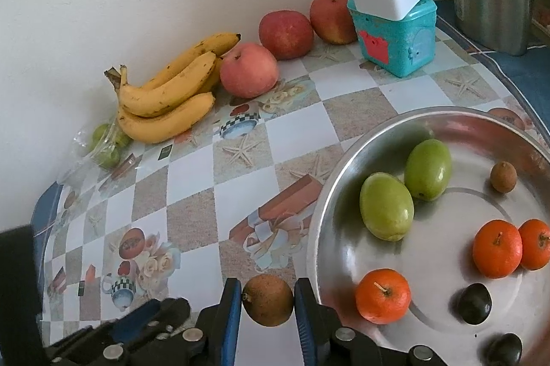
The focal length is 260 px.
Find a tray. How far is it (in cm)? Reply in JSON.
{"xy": [320, 224], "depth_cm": 17.4}
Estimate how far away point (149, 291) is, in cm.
25.6
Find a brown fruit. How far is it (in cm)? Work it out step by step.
Position in the image: (267, 300)
Edge pixels: (267, 273), (267, 327)
Apparent size = 327 − 273 = 54 px
Actual size ≈ 2.6 cm
Depth = focal length × actual size ÷ apparent size = 260 × 2.6 ÷ 54 = 12.5 cm
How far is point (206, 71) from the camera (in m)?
0.282
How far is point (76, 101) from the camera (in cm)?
38.4
